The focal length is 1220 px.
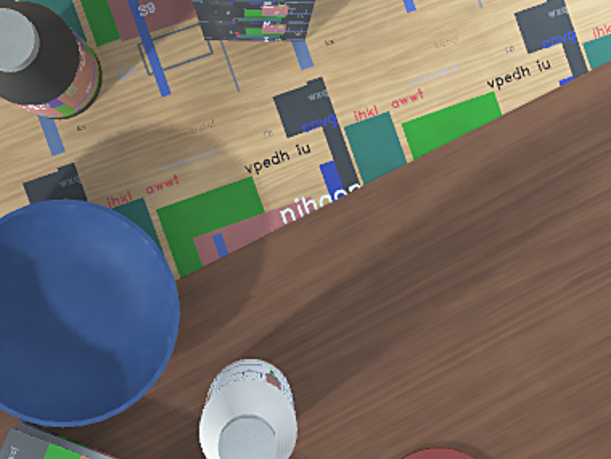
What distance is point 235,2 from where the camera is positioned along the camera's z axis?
0.641 metres

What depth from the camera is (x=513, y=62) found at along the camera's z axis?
0.788 m

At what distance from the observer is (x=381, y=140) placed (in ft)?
2.577

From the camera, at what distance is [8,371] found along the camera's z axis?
0.762 meters

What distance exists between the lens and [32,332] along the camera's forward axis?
0.772 m

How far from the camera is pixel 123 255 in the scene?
0.769m

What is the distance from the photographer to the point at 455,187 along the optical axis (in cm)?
78.5

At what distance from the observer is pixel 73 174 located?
2.554 ft
